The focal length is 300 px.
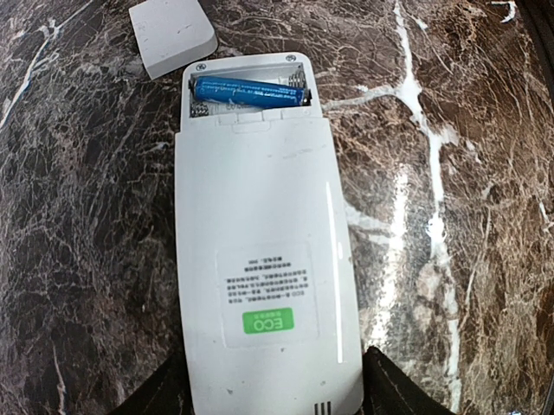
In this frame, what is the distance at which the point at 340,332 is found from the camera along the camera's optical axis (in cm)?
8.2

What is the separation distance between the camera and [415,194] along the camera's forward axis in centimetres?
10.9

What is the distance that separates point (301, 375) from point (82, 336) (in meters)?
0.088

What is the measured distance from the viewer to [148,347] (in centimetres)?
9.7

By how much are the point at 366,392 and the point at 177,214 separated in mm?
88

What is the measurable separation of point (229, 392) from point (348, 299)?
0.150 ft

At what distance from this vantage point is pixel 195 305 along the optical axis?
8.4 centimetres

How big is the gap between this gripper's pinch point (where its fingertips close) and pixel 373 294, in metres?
0.043

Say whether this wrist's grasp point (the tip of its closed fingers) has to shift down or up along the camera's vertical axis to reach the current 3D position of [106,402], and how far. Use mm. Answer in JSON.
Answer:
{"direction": "down", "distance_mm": 26}

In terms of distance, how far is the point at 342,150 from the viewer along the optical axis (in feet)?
0.373

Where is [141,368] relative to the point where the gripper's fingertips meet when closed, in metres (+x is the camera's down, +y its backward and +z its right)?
(0.007, -0.003, -0.051)

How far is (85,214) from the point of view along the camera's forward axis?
10.9 centimetres

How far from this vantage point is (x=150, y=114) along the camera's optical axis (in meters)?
0.119

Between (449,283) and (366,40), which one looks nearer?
(449,283)

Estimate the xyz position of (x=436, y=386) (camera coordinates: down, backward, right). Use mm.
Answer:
(72, -92, 67)

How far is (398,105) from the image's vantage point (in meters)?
0.119

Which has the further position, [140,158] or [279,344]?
[140,158]

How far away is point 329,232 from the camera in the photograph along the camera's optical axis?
0.292 feet

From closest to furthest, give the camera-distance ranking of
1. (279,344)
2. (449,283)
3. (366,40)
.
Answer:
1. (279,344)
2. (449,283)
3. (366,40)

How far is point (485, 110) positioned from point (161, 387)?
0.180 meters

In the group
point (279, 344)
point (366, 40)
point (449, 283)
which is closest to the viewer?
point (279, 344)

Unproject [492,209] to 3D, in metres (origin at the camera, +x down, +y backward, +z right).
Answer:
(0.000, -0.108, 0.100)

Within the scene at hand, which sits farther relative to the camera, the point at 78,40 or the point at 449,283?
the point at 78,40

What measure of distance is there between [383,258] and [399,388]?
5.0cm

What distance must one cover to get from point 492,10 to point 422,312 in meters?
0.216

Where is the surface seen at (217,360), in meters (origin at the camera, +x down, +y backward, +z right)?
(0.045, -0.080, -0.015)

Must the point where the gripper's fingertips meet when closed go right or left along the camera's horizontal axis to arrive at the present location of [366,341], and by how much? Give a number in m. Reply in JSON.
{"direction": "right", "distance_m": 0.033}
